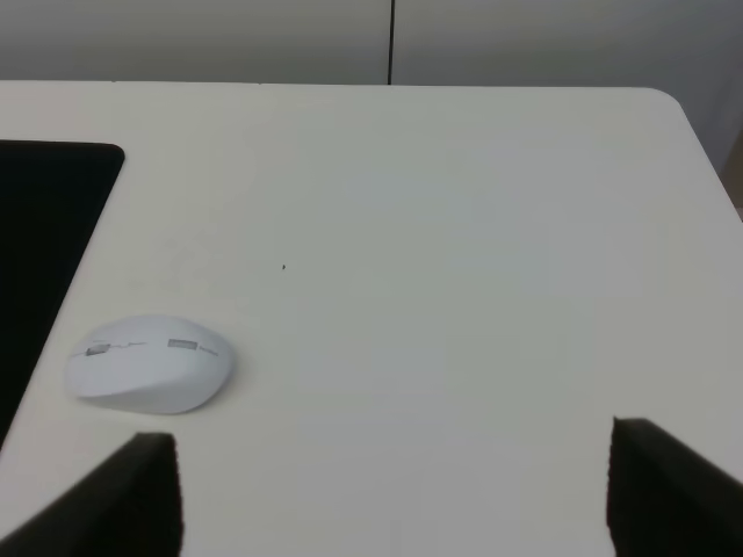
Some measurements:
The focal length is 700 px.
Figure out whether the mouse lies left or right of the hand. left
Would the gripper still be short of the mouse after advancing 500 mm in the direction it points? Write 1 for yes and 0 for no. 0
